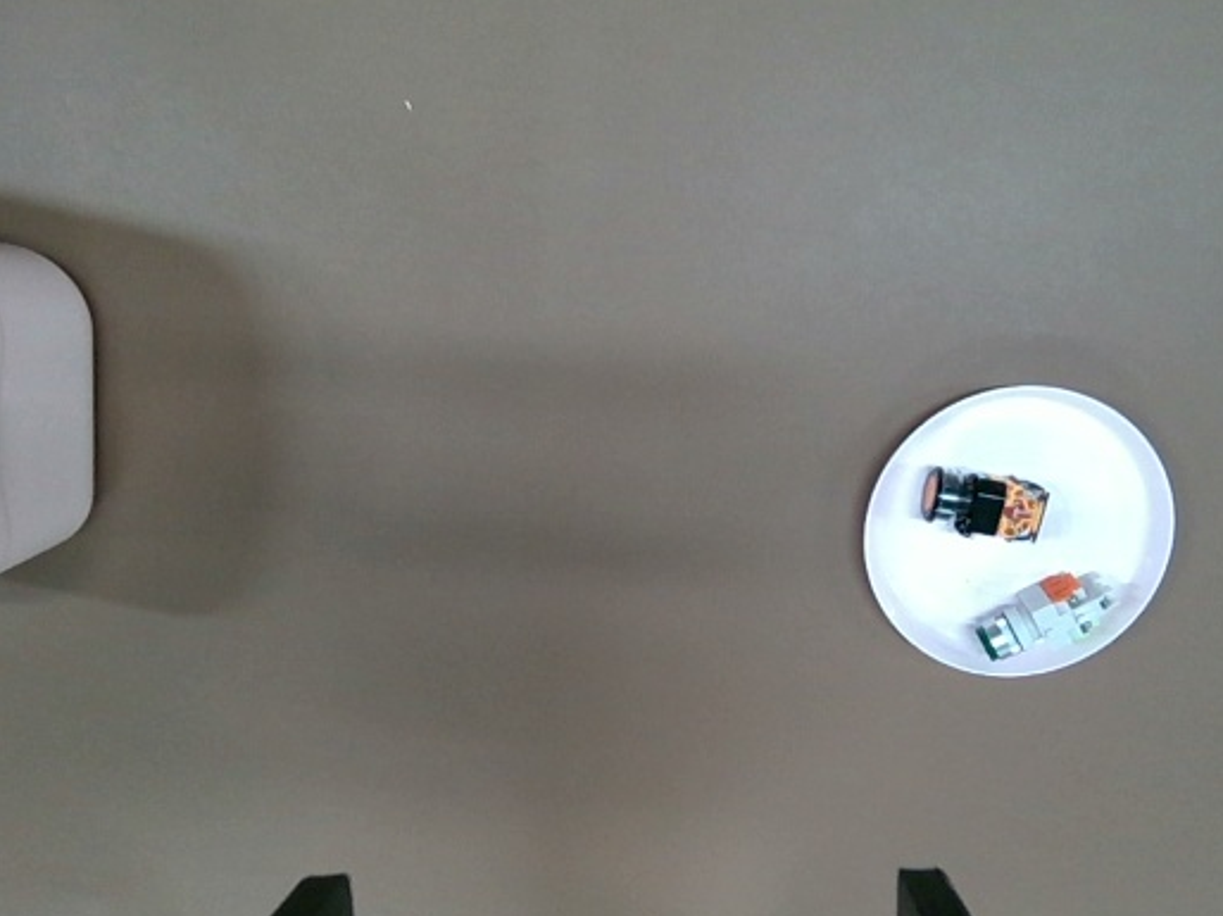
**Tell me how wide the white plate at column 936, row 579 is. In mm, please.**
186 millimeters

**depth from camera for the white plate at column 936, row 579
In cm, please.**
58.6 centimeters

